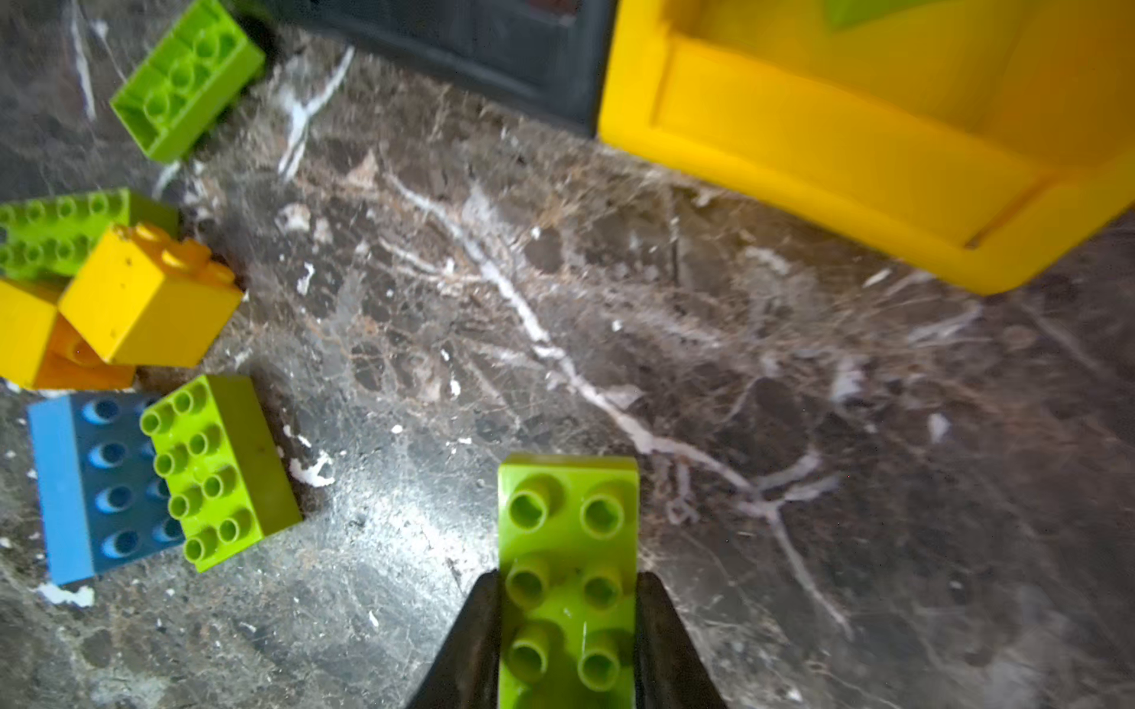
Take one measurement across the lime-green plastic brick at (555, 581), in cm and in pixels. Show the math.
Real size ≈ 2.7 cm
Endpoints: (504, 581), (635, 581)
Apparent size = 635 − 504 = 131 px
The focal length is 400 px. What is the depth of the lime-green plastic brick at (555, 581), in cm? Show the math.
Depth = focal length × real size ÷ apparent size = 400 × 2.7 ÷ 131 = 8.2 cm
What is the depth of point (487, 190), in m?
0.16
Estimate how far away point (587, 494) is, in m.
0.08
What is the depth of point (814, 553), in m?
0.14
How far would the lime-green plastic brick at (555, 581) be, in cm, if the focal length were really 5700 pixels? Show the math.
Depth = focal length × real size ÷ apparent size = 5700 × 2.7 ÷ 131 = 117.5 cm
